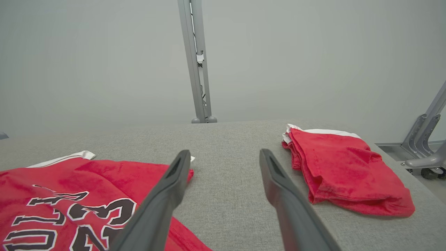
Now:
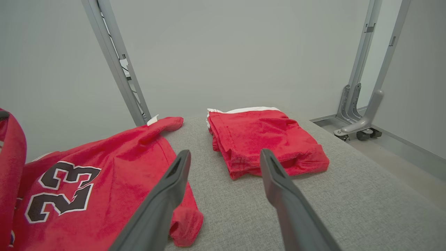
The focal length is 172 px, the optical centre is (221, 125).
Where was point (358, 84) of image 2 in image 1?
[437, 115]
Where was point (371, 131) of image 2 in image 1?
[441, 172]
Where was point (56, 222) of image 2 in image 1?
hidden
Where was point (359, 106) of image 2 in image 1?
[431, 139]
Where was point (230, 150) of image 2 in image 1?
[320, 176]
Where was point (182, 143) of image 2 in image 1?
[255, 151]
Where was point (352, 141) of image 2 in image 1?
[415, 177]
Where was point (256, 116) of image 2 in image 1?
[338, 142]
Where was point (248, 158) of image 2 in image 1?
[337, 189]
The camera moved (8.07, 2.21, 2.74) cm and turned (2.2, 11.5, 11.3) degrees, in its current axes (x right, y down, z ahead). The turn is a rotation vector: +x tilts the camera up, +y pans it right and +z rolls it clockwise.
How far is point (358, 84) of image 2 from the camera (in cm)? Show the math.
In image 1: (437, 115)
Lens distortion: too large to triangulate
Estimated depth ≈ 82.8 cm
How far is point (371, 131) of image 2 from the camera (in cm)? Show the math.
In image 1: (441, 172)
Lens distortion: too large to triangulate
Estimated depth ≈ 79.1 cm
